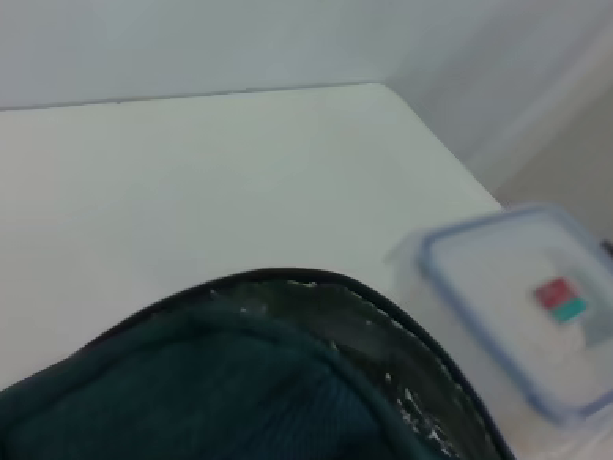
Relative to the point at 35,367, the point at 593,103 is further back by 116.3cm.
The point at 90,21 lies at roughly 52.4cm from the camera.
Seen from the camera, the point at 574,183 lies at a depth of 165.1cm.
